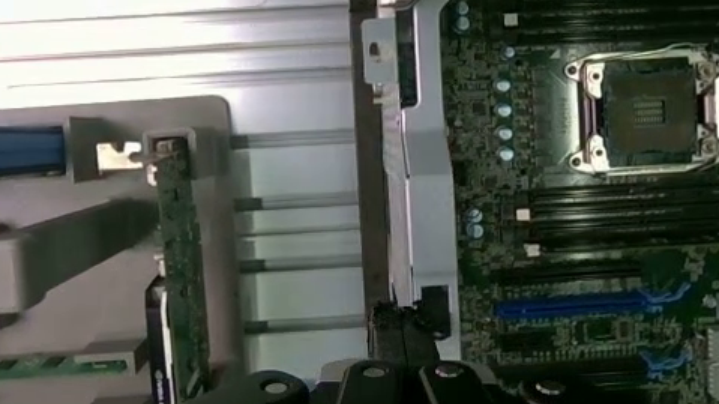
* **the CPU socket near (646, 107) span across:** 0.082 metres
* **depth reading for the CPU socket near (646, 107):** 0.361 metres
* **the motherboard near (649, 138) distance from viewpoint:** 0.362 metres
